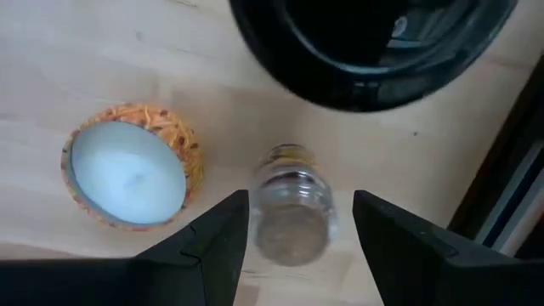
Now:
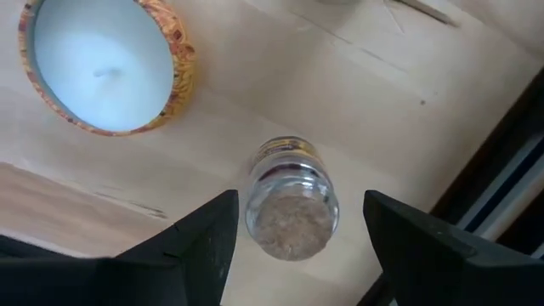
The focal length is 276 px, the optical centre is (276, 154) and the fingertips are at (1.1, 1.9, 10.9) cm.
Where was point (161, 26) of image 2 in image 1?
[168, 142]
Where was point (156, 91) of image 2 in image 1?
[174, 190]
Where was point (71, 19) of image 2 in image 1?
[99, 149]
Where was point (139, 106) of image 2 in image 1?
[163, 200]
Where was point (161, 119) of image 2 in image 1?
[182, 210]
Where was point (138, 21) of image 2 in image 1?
[149, 141]
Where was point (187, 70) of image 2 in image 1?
[195, 165]
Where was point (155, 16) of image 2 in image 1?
[161, 136]
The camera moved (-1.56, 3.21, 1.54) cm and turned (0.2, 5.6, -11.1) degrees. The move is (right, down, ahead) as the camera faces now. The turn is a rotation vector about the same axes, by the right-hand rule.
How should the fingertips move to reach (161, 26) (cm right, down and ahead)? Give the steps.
Same point in image 1: (168, 142)
Lens distortion: small
With the camera's turn undone = (168, 142) rotated by (-0.2, -5.6, 11.1) degrees = (140, 118)
Disparity in y = 118 − 26 = 92 px
Pixels from centre = 118 − 154 = -36 px
Depth = (focal length × move down − pixels from centre × move ahead) ÷ disparity = (276 × 3.21 − (-36) × 1.54) ÷ 92 = (885.96 − (-55.44)) ÷ 92 = 941.4 ÷ 92 = 10.2 cm
Right of the camera = (x − centre x) × depth ÷ focal length = (161 − 276) × 10.2 ÷ 276 = -4.2 cm
Down from the camera = (y − centre y) × depth ÷ focal length = (26 − 154) × 10.2 ÷ 276 = -4.7 cm
From the fingertips = (right, down, depth) − fingertips = (-4.2, -4.7, 10.2) − (1.1, 1.9, 10.9) = (-5.3, -6.6, -0.7) cm
Would closing now pinch that exact spot? no
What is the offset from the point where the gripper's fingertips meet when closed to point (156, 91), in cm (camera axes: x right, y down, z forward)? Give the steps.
Same point in image 1: (174, 190)
Lens distortion: small
With the camera's turn undone = (174, 190) rotated by (-0.2, -5.6, 11.1) degrees = (137, 169)
Disparity in y = 169 − 91 = 78 px
Pixels from centre = 169 − 154 = 15 px
Depth = (focal length × move down − pixels from centre × move ahead) ÷ disparity = (276 × 3.21 − 15 × 1.54) ÷ 78 = (885.96 − 23.1) ÷ 78 = 862.86 ÷ 78 = 11.1 cm
Right of the camera = (x − centre x) × depth ÷ focal length = (156 − 276) × 11.1 ÷ 276 = -4.8 cm
Down from the camera = (y − centre y) × depth ÷ focal length = (91 − 154) × 11.1 ÷ 276 = -2.5 cm
From the fingertips = (right, down, depth) − fingertips = (-4.8, -2.5, 11.1) − (1.1, 1.9, 10.9) = (-5.9, -4.4, 0.2) cm
Would closing now pinch that exact spot? no
